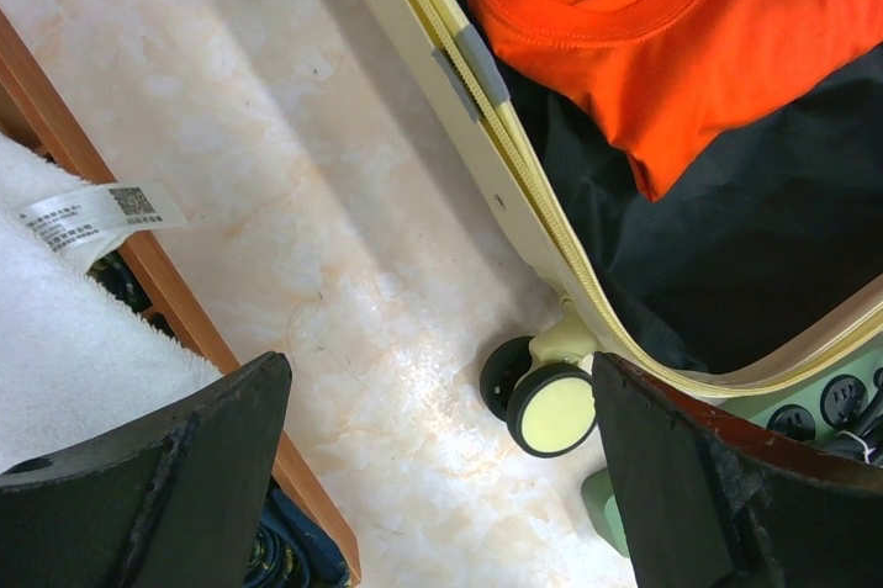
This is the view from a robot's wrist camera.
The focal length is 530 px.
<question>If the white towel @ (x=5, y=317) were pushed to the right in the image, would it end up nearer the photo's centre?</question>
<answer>yes</answer>
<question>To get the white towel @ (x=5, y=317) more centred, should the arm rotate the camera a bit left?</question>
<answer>yes</answer>
